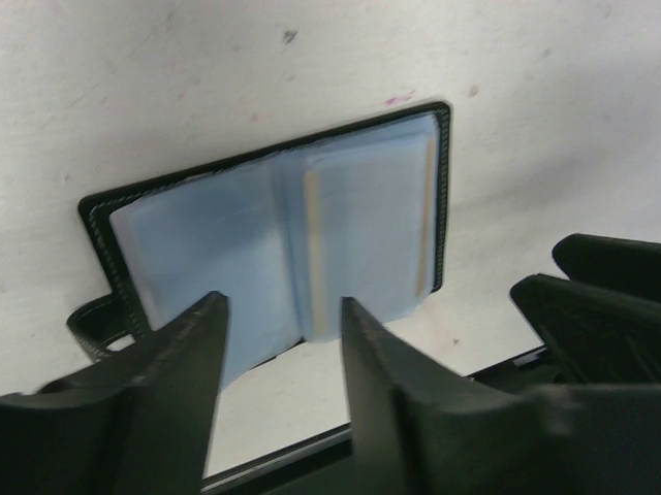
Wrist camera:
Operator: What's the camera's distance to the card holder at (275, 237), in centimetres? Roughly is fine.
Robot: Approx. 19 centimetres
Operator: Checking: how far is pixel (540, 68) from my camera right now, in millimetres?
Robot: Approx. 222 millimetres
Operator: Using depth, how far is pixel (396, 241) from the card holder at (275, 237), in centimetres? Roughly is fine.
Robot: Approx. 6 centimetres
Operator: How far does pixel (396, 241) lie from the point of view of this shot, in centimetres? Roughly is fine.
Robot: Approx. 22 centimetres
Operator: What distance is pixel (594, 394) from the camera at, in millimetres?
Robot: Approx. 34 millimetres
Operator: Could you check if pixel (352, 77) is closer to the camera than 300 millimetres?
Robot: Yes
